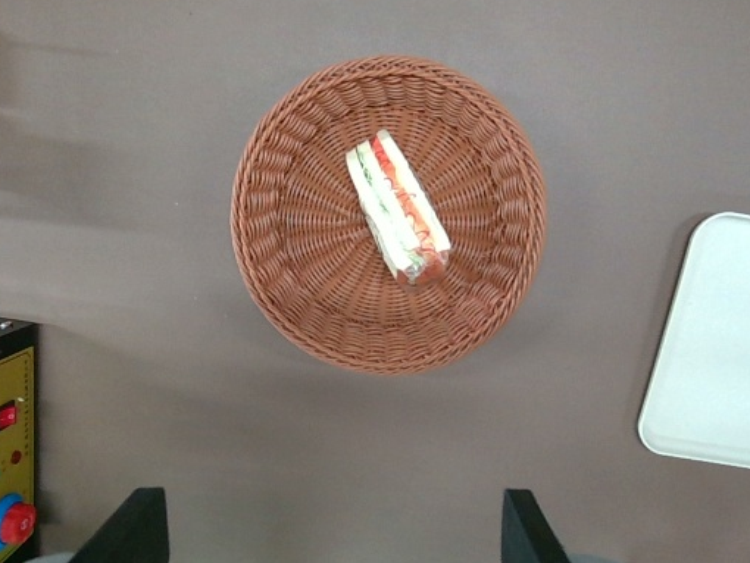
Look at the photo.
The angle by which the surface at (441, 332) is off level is 56 deg.
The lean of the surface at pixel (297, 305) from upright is 33 deg.
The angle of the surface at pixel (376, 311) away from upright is 85 deg.
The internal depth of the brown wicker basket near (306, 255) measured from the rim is 4.7 cm.
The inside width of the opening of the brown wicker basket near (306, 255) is 27.4 cm.
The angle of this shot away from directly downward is 10 deg.
